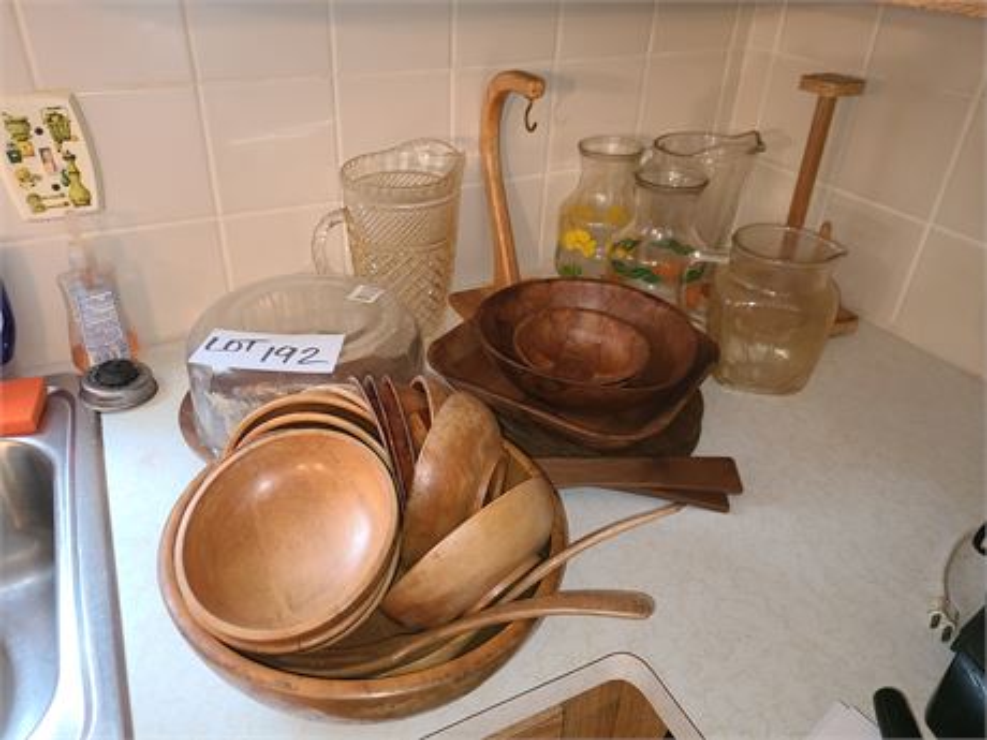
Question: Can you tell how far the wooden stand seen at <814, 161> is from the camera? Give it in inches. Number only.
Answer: 40.7

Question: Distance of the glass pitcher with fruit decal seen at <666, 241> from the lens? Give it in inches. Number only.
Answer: 41.3

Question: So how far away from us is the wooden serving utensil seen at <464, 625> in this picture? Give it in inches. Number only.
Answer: 24.9

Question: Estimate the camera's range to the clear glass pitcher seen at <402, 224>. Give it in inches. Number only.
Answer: 37.3

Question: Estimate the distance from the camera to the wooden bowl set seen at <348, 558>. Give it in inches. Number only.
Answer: 26.2

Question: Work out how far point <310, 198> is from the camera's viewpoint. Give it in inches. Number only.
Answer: 38.4

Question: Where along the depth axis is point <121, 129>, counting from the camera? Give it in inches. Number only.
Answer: 33.8

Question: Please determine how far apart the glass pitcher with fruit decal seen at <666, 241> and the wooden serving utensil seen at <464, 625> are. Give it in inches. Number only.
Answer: 21.8

